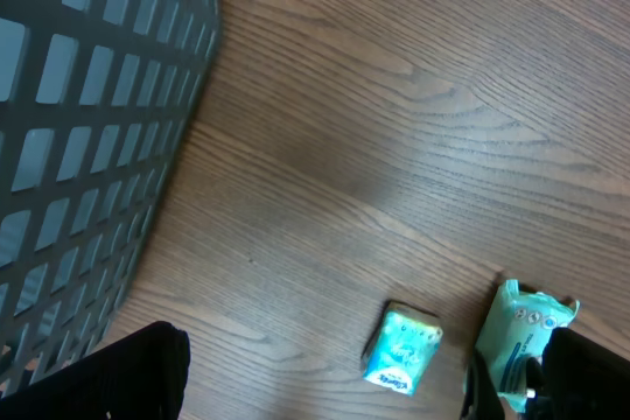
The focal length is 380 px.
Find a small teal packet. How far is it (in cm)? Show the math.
Location: (403, 345)
Edges: (383, 386), (420, 311)
Apparent span = sqrt((420 - 383)**2 + (386 - 311)**2) = 84 px
Real span ~ 7.6 cm
Distance = focal length * real span / apparent span = 380 * 7.6 / 84 = 34.4 cm
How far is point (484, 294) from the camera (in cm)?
35.6
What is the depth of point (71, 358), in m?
0.270
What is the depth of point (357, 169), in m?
0.331
